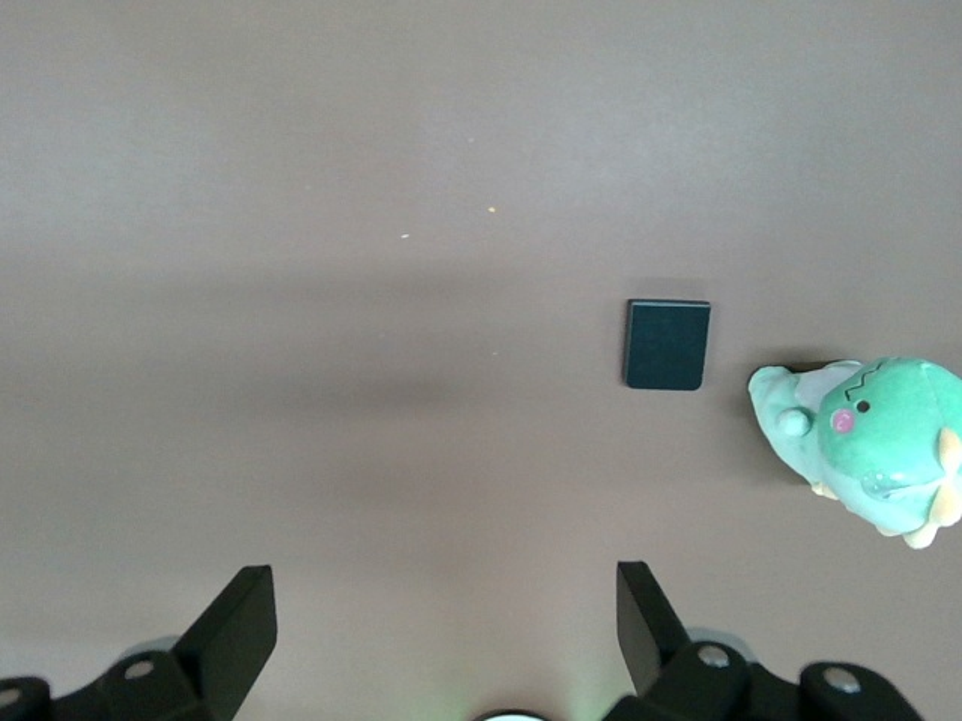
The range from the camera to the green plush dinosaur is thirty-nine centimetres.
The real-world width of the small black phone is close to eight centimetres.
